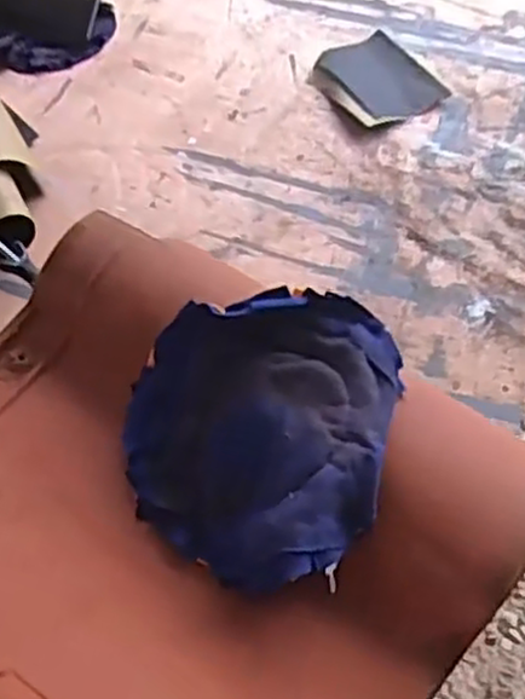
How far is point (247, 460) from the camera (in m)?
0.428
